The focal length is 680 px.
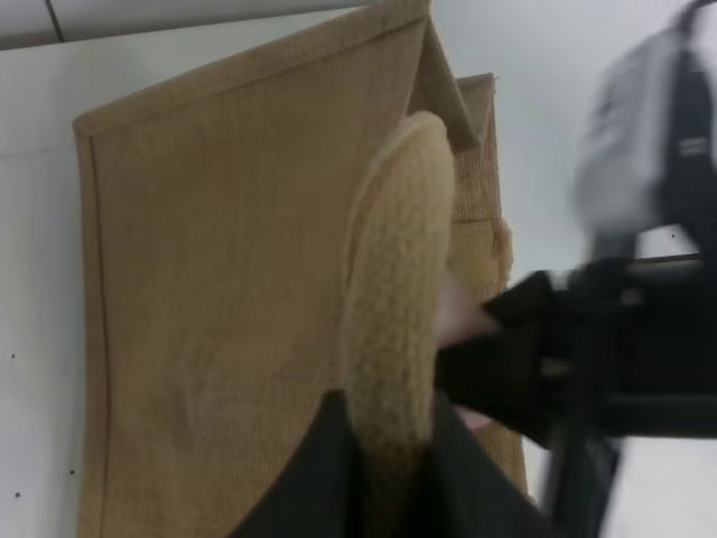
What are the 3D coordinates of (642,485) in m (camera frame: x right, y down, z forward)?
(0.176, 0.134, 0.434)

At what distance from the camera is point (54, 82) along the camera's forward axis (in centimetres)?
44.7

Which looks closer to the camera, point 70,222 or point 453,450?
point 453,450

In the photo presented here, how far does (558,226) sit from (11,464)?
0.366m

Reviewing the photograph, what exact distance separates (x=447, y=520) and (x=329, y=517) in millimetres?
14

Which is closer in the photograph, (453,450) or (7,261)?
(453,450)

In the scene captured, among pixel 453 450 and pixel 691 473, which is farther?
pixel 691 473

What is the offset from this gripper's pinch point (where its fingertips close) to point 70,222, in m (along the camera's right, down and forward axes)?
(-0.189, -0.062, 0.308)

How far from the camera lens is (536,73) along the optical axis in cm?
45.2

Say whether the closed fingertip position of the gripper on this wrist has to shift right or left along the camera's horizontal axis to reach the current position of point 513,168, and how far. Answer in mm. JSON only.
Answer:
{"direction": "right", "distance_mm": 93}

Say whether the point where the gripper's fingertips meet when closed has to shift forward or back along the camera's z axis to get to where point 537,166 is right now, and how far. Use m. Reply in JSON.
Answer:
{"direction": "forward", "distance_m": 0.321}

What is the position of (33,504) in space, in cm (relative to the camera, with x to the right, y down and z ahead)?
(-19.6, 13.7, 40.5)

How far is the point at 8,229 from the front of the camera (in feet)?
1.388

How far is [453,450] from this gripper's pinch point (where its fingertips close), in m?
0.029

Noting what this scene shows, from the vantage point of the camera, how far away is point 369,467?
95 millimetres

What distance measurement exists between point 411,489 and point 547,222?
14.47 inches

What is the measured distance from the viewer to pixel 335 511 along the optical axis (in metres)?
0.082

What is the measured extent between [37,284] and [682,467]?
16.66 inches

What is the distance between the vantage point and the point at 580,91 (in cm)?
45.8

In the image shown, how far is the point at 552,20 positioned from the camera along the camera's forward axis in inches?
18.09

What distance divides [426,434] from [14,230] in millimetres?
397

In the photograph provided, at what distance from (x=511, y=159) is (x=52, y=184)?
29.3 cm

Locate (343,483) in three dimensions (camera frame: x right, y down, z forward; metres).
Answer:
(-0.003, 0.027, 0.089)

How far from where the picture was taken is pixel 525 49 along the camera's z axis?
17.82 inches

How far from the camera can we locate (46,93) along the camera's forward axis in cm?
44.4
